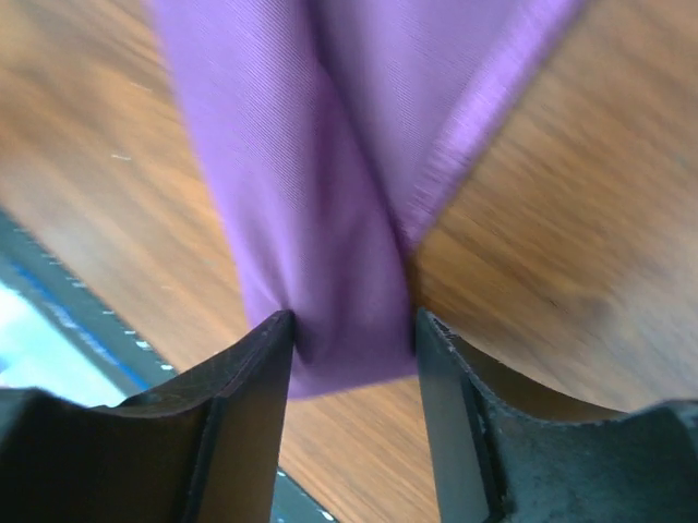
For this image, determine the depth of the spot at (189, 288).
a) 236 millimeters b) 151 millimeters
a)
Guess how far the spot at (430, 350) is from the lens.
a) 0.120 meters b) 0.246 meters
a)
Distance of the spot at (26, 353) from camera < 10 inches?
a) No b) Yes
a)
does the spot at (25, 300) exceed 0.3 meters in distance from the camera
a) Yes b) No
a)
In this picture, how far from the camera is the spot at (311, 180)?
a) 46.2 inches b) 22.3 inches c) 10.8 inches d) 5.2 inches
d)
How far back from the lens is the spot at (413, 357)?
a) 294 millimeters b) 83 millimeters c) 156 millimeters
c)
